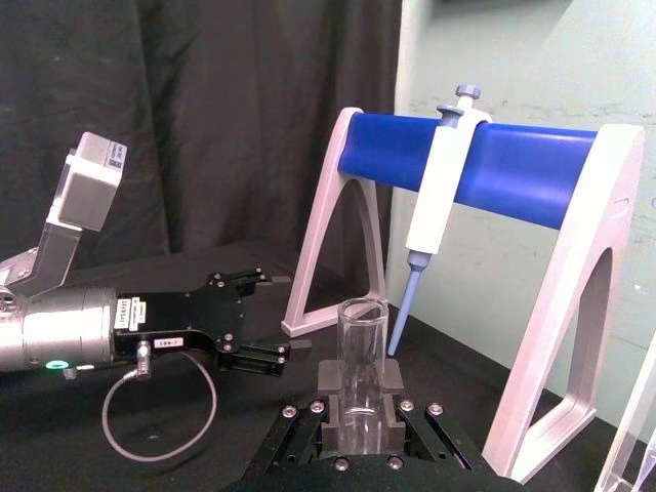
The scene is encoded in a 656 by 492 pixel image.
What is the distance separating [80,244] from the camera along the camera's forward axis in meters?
0.64

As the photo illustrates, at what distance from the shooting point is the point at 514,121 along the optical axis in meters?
0.69

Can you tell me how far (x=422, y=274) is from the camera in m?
0.95

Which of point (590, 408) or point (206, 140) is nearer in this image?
point (590, 408)

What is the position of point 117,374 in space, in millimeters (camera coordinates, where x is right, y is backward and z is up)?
(-219, -419, -134)

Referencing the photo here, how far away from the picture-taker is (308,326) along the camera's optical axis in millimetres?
512

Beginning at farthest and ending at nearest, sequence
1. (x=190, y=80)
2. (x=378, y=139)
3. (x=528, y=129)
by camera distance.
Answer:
(x=190, y=80)
(x=378, y=139)
(x=528, y=129)

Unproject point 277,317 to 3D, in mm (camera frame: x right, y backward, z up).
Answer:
(-67, -542, -95)

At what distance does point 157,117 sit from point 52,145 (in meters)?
0.15

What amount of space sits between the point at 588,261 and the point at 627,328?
51.0 cm

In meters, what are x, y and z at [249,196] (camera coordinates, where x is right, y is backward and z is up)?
(-0.148, -0.773, 0.097)

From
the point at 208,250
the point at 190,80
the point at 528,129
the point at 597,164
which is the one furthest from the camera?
the point at 208,250

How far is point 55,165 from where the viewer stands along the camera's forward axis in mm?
582

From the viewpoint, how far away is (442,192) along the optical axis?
0.33m

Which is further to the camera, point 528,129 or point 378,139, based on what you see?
point 378,139

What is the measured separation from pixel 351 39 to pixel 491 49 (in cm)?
25.4

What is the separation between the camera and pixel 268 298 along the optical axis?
0.59m

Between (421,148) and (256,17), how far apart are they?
0.47m

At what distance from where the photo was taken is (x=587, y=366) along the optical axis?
359 mm

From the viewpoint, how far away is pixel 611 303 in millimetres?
319

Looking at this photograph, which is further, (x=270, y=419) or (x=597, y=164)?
(x=270, y=419)

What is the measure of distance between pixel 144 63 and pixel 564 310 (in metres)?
0.63

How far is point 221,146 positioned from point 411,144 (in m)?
0.43
